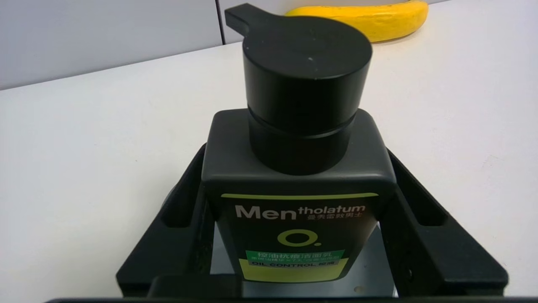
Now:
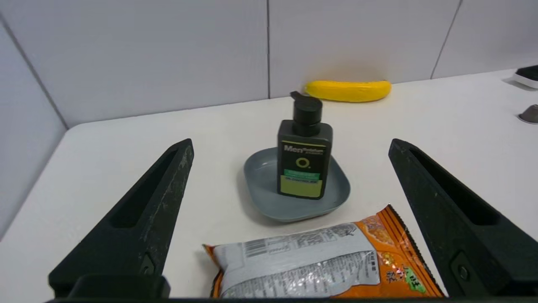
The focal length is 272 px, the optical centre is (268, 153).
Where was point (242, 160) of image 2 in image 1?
[170, 181]
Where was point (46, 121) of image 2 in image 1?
out of view
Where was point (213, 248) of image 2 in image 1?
out of view
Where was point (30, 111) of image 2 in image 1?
out of view
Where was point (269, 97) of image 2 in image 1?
[223, 41]
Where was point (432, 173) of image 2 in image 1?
on the gripper
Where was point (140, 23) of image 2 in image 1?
out of view
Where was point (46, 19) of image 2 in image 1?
out of view
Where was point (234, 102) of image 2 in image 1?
[163, 55]
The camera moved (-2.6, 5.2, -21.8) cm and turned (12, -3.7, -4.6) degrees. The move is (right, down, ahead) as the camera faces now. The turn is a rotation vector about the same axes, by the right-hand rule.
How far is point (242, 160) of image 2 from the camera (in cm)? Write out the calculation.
Same point in image 1: (170, 181)
Lens distortion: small
Without the rotation = (170, 181) rotated by (-12, 3.7, 4.6) degrees = (182, 232)
Shift in y = 232 - 160 = 72 px
Pixels from centre = 232 - 153 = 79 px
Depth = (focal length * move down - pixels from centre * move ahead) / shift = (272 * 5.2 - 79 * (-21.8)) / 72 = (1414.4 - (-1722.2)) / 72 = 3136.6 / 72 = 43.6 cm
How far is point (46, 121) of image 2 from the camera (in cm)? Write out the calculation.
Same point in image 1: out of view, so can't triangulate
Estimated depth: about 46.8 cm
